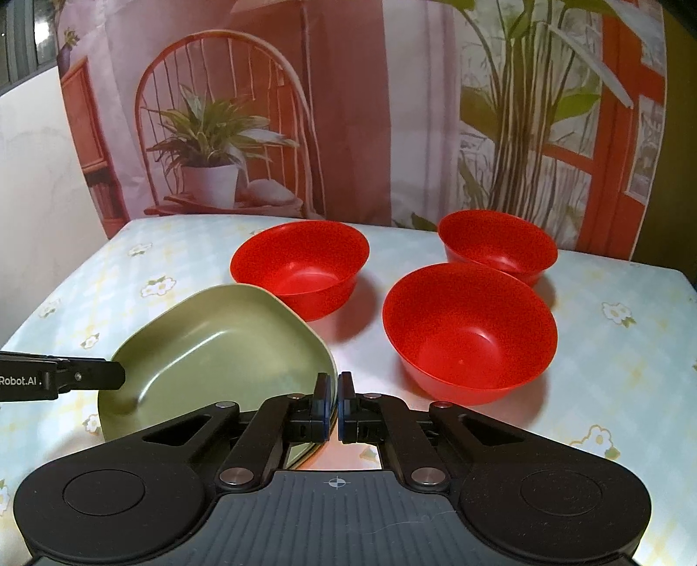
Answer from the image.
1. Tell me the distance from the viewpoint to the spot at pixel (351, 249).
11 inches
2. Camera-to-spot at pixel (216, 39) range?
14 inches
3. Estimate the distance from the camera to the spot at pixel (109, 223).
30 inches
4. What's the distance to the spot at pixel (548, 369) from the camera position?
8 inches
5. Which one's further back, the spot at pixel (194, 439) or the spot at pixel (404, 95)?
the spot at pixel (404, 95)
